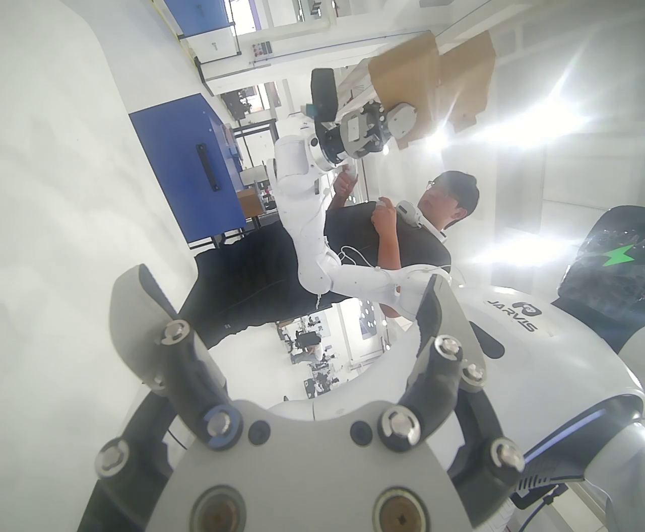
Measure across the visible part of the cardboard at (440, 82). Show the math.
Real span ≈ 15.4 cm
Opposite edges: (380, 101), (494, 66)
Span in pixels = √((494 - 380)² + (101 - 66)²) = 119 px
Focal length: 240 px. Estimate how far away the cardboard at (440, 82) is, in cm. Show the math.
Depth = focal length × real span / span in pixels = 240 × 15.4 / 119 = 31.1 cm
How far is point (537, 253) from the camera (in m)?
3.980
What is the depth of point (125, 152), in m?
0.468
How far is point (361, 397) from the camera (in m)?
0.354
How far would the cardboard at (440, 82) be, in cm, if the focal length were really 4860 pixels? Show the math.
Depth = focal length × real span / span in pixels = 4860 × 15.4 / 119 = 628.9 cm
